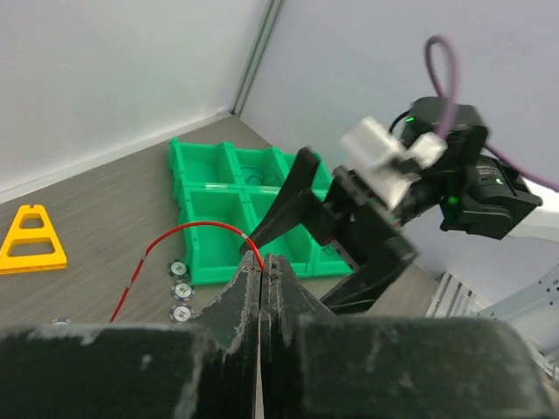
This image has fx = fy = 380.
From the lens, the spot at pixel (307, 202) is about 0.382 meters away.
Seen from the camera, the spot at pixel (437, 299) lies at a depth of 0.886 meters.
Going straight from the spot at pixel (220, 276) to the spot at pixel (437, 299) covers 0.530 meters.
